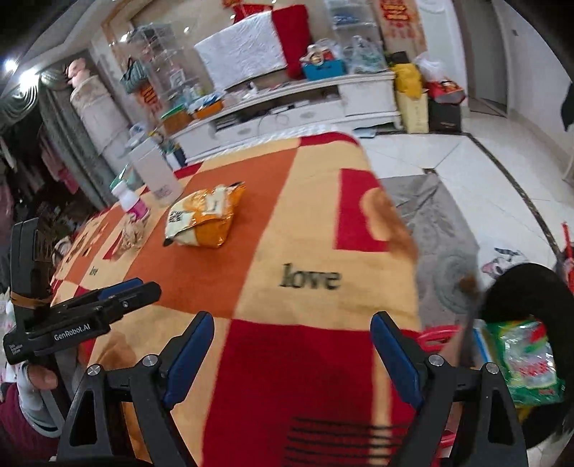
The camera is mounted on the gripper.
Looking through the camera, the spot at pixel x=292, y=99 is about 1480 millimetres away.
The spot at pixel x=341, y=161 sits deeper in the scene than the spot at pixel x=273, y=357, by 148 millimetres.
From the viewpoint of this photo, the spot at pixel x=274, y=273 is 213 millimetres away.
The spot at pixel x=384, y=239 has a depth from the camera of 203 millimetres.
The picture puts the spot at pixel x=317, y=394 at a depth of 133 millimetres.
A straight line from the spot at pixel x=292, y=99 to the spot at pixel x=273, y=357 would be 1884 millimetres long.
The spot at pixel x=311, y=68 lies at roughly 1133 millimetres from the camera.
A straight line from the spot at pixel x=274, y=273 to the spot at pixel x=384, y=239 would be 113 millimetres long.
